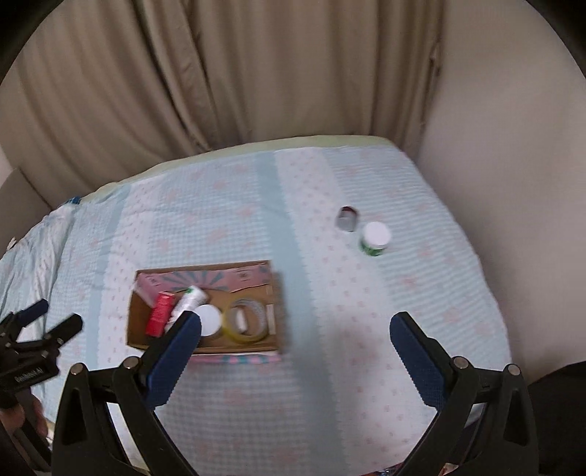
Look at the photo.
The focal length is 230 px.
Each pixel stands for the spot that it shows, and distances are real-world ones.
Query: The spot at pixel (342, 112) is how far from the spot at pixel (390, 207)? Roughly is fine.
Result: 45 cm.
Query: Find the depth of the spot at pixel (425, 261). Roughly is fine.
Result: 50 cm.
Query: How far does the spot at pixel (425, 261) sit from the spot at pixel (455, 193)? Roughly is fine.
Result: 42 cm.
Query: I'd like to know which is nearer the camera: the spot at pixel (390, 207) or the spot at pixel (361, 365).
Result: The spot at pixel (361, 365).
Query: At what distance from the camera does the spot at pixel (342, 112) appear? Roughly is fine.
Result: 75 cm.
